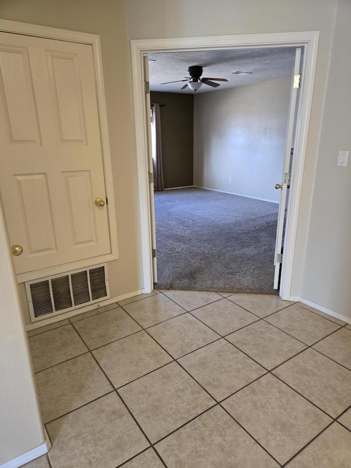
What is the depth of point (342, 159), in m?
2.145
